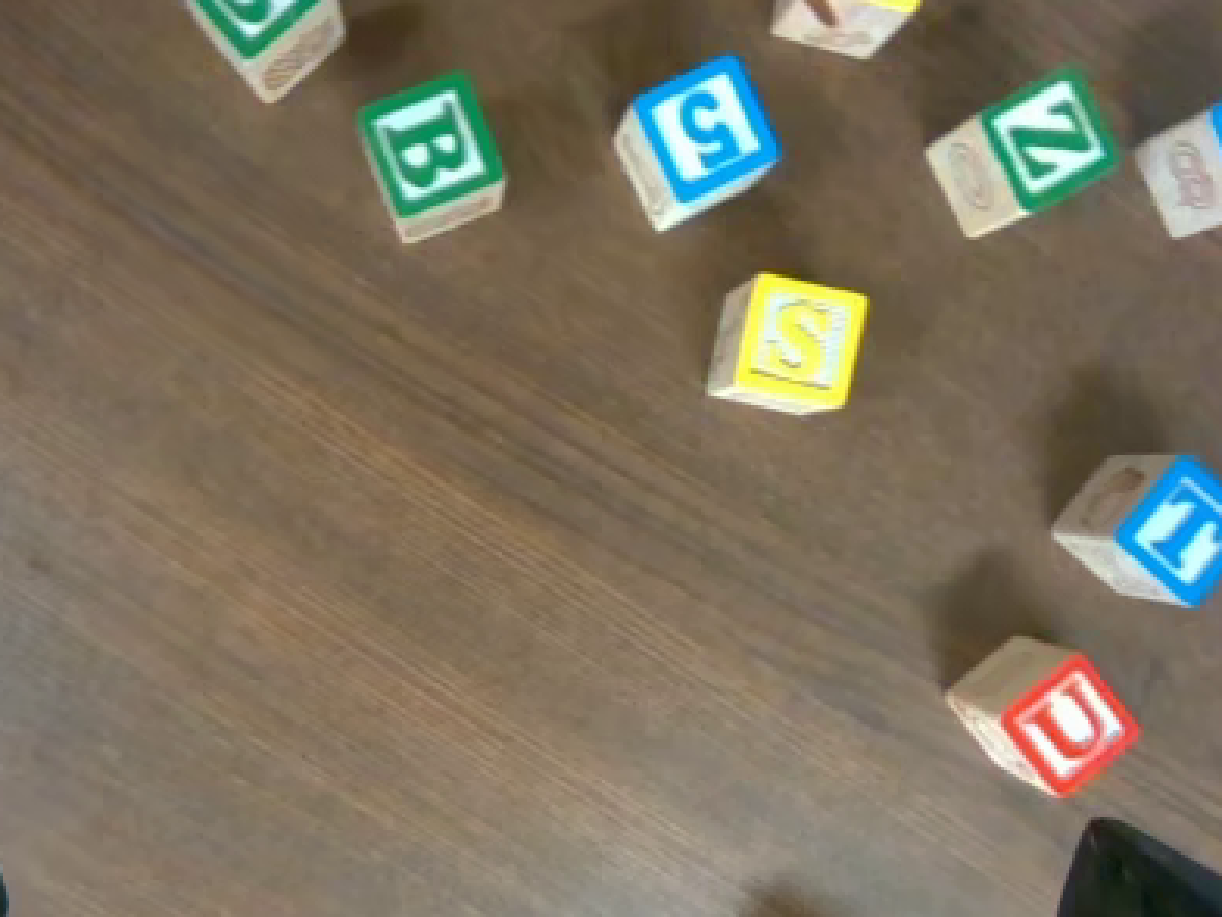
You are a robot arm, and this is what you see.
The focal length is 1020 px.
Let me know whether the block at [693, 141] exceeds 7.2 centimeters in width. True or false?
False
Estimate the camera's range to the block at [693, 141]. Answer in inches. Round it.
10 inches
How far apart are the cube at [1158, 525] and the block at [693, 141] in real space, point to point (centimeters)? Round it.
16 centimeters
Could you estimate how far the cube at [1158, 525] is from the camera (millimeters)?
272 millimeters
